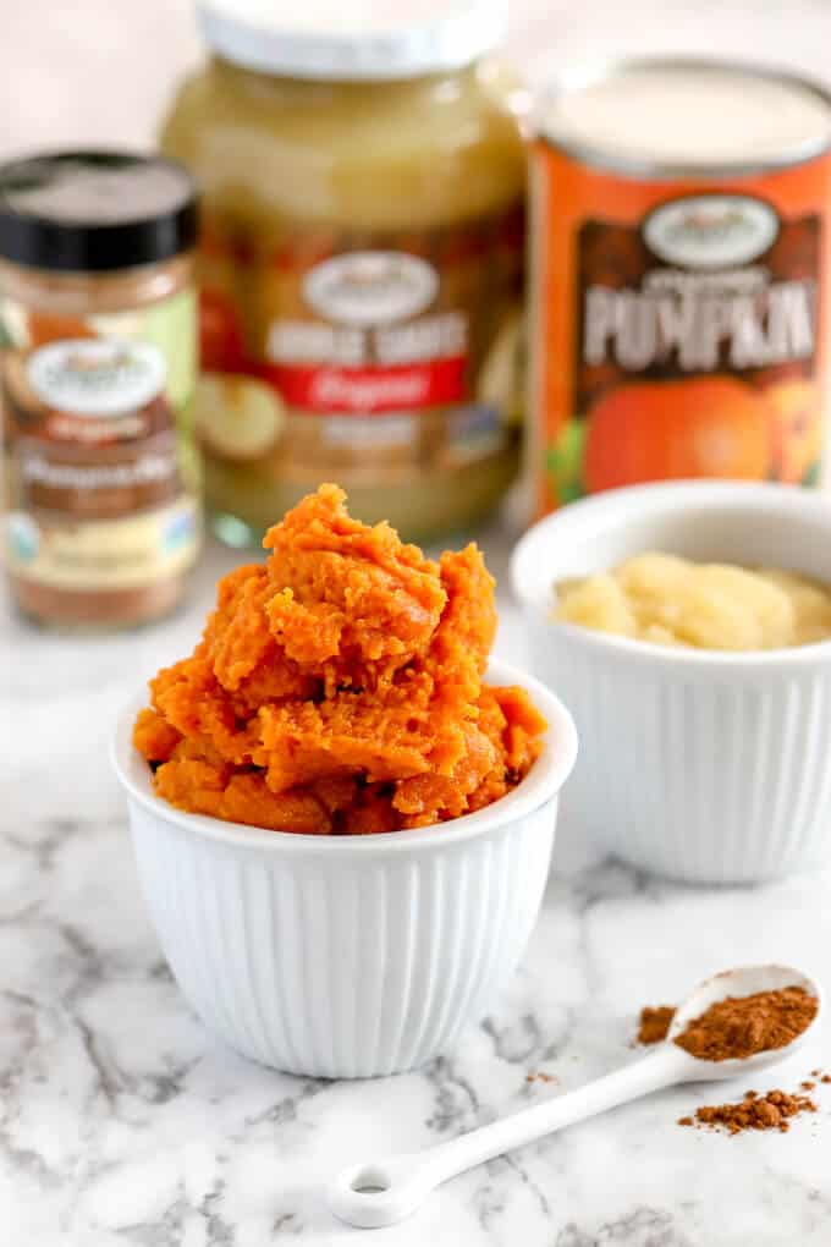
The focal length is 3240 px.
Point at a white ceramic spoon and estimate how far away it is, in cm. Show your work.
Position in the image: (625, 1085)
Edge pixels: (336, 1212), (815, 984)
Span in pixels = √((815 - 336)² + (1212 - 984)²) = 530 px
Physical span ≈ 10.7 cm
Depth = focal length · physical span / span in pixels = 3240 · 10.7 / 530 = 65.4 cm
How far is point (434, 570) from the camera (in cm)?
66.6
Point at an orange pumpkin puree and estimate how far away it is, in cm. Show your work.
Position in the image: (339, 687)
Edge pixels: (137, 725), (485, 662)
Span in pixels = √((485 - 137)² + (725 - 662)²) = 354 px
Physical span ≈ 7.2 cm
Depth = focal length · physical span / span in pixels = 3240 · 7.2 / 354 = 65.9 cm
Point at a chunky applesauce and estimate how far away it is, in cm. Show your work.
Position in the image: (357, 265)
Edge pixels: (345, 7), (372, 520)
Span in pixels = √((372 - 345)² + (520 - 7)²) = 514 px
Physical span ≈ 13.9 cm
Depth = focal length · physical span / span in pixels = 3240 · 13.9 / 514 = 87.6 cm
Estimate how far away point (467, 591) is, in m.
0.664
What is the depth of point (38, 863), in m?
0.761
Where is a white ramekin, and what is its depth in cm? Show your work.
Position in the image: (348, 917)
Edge pixels: (163, 943), (544, 886)
Span in pixels = √((544 - 163)² + (943 - 886)²) = 385 px
Physical span ≈ 7.9 cm
Depth = focal length · physical span / span in pixels = 3240 · 7.9 / 385 = 66.5 cm
